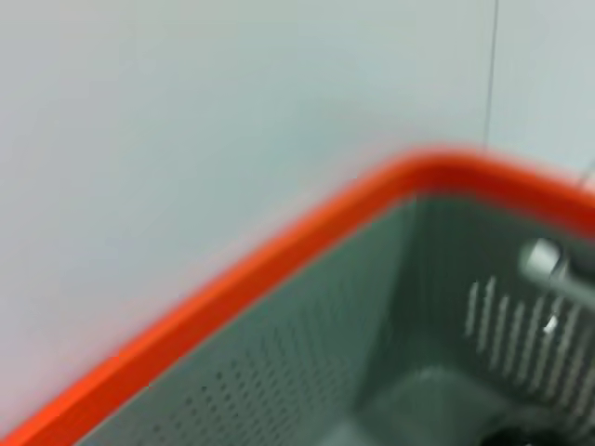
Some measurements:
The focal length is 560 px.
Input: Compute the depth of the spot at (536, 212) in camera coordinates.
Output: About 0.313 m
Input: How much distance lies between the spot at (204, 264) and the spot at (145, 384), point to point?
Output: About 0.065 m
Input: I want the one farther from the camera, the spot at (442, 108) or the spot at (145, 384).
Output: The spot at (442, 108)
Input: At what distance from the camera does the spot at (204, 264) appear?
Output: About 0.295 m
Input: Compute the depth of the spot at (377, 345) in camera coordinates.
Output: About 0.412 m
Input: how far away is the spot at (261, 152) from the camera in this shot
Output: About 0.285 m
